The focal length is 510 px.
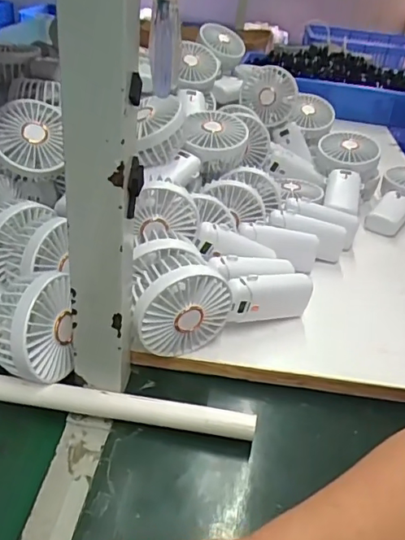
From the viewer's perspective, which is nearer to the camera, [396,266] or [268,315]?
[268,315]

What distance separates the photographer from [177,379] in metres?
0.468

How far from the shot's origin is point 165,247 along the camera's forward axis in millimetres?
443

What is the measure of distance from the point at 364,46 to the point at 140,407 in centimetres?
235.5

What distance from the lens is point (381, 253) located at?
65.5 cm

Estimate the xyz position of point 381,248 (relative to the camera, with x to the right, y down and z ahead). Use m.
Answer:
(0.233, -0.028, 0.665)

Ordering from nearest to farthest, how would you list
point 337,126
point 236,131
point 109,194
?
point 109,194, point 236,131, point 337,126

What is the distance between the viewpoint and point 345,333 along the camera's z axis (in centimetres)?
51.1

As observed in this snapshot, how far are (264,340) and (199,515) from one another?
0.171 m

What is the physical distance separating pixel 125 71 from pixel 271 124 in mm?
530

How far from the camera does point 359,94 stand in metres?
1.132

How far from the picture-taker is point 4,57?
61.9cm

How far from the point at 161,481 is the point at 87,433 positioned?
74mm

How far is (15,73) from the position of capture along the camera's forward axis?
0.629m

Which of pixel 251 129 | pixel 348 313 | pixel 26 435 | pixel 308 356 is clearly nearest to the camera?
pixel 26 435

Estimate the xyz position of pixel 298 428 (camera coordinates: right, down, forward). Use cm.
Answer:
(8.1, 13.2, 43.6)

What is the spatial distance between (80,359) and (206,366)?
115 millimetres

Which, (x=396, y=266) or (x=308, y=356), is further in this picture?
(x=396, y=266)

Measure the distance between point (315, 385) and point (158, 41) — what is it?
1.044 ft

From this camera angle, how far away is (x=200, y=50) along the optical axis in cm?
76.6

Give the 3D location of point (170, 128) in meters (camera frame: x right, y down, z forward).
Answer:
(-0.034, -0.147, 0.527)

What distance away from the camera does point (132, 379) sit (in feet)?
1.505

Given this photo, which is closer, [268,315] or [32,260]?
[32,260]
